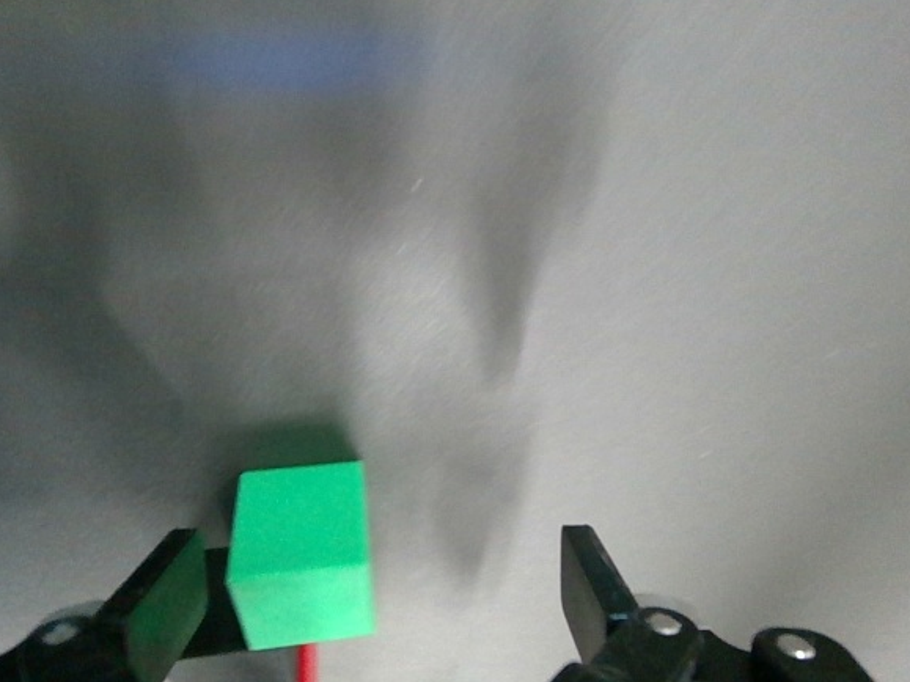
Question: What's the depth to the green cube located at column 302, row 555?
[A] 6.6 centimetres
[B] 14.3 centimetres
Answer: [B] 14.3 centimetres

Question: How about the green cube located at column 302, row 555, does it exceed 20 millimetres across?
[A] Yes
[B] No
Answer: [A] Yes

